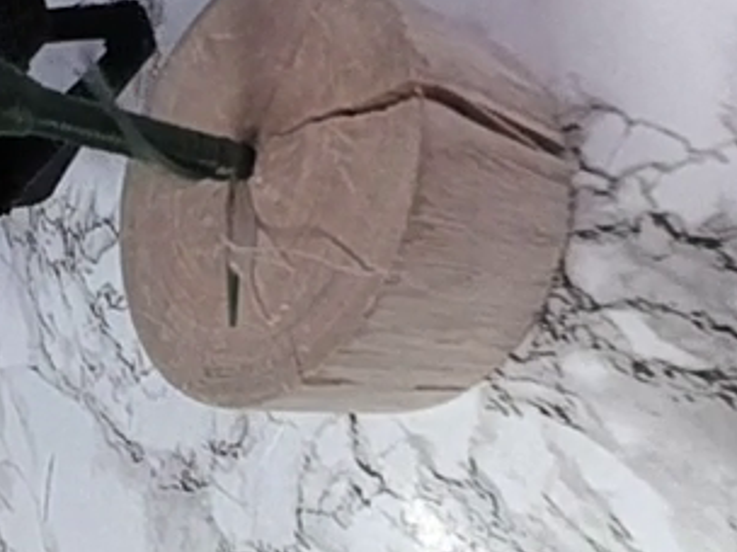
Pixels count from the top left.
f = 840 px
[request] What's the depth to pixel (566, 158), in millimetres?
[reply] 168
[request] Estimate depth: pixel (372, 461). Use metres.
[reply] 0.197
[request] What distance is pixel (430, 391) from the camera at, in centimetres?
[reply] 17.1
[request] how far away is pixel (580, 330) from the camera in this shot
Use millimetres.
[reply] 164
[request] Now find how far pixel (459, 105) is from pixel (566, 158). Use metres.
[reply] 0.037
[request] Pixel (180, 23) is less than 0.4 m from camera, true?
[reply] Yes
